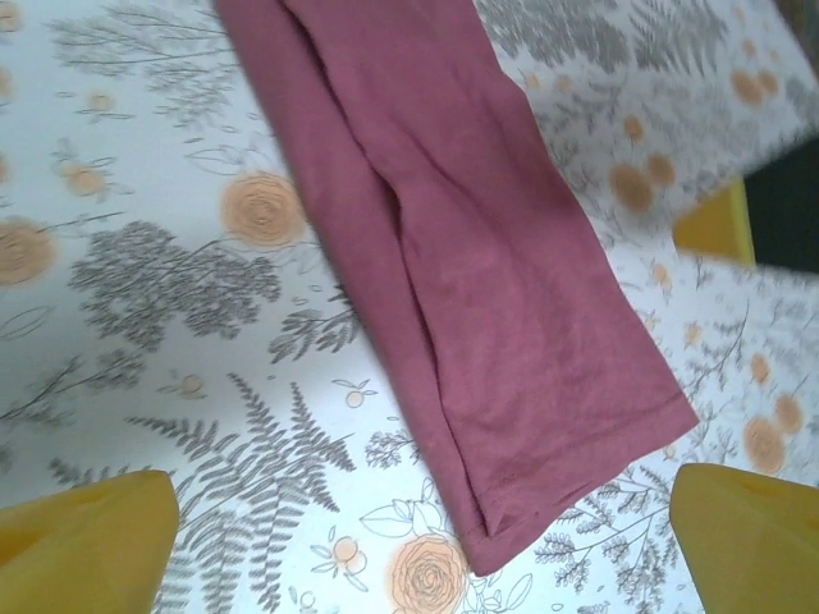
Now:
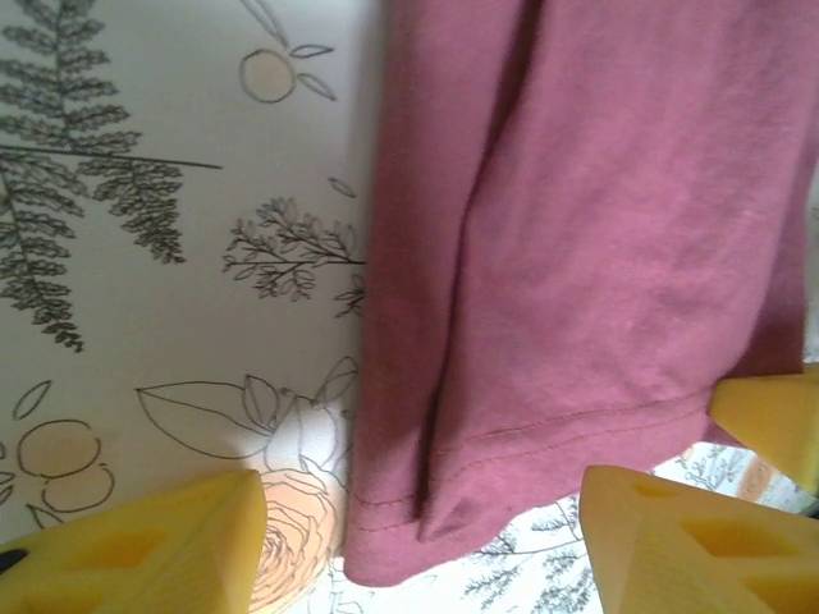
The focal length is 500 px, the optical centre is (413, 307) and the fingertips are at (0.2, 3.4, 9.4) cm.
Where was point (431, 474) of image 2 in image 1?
[482, 509]
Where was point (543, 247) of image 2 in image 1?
[481, 395]
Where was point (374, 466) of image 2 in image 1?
[458, 516]
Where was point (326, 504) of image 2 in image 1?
[450, 546]
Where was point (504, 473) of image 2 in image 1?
[519, 497]
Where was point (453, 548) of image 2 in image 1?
[519, 544]
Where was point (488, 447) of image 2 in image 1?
[502, 488]
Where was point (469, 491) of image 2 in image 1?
[505, 511]
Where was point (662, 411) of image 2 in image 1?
[601, 437]
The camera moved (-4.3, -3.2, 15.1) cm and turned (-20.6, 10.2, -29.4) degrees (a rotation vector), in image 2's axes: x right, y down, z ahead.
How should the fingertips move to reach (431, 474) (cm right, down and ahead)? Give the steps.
Match in image 1: (482, 509)
Lens distortion: small
Without the rotation = (482, 509) rotated by (20.6, -10.2, 29.4) degrees = (337, 312)
Disparity in y = 312 - 474 = -162 px
Pixels from centre = 312 - 307 = 5 px
Depth = (focal length × move down - pixels from centre × move ahead) / disparity = (500 × (-3.2) - 5 × 15.1) / (-162) = (-1600 - 75.5) / (-162) = -1675.5 / (-162) = 10.3 cm
Right of the camera = (x - centre x) × depth / focal length = (431 - 413) × 10.3 / 500 = 0.4 cm
Down from the camera = (y - centre y) × depth / focal length = (474 - 307) × 10.3 / 500 = 3.4 cm
Offset = (right, down, depth) - fingertips = (0.4, 3.4, 10.3) - (0.2, 3.4, 9.4) = (0.2, 0.0, 0.9) cm
If I closed now, would that point be between the fingertips? maybe
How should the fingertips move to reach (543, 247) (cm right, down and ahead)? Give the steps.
Match in image 1: (481, 395)
Lens distortion: small
Without the rotation = (481, 395) rotated by (20.6, -10.2, 29.4) degrees = (388, 220)
Disparity in x = 388 - 543 = -155 px
Pixels from centre = 388 - 413 = -25 px
Depth = (focal length × move right - pixels from centre × move ahead) / disparity = (500 × (-4.3) - (-25) × 15.1) / (-155) = (-2150 - (-377.5)) / (-155) = -1772.5 / (-155) = 11.4 cm
Right of the camera = (x - centre x) × depth / focal length = (543 - 413) × 11.4 / 500 = 3.0 cm
Down from the camera = (y - centre y) × depth / focal length = (247 - 307) × 11.4 / 500 = -1.4 cm
Offset = (right, down, depth) - fingertips = (3.0, -1.4, 11.4) - (0.2, 3.4, 9.4) = (2.8, -4.8, 2.0) cm
If I closed now, would that point be between the fingertips? no
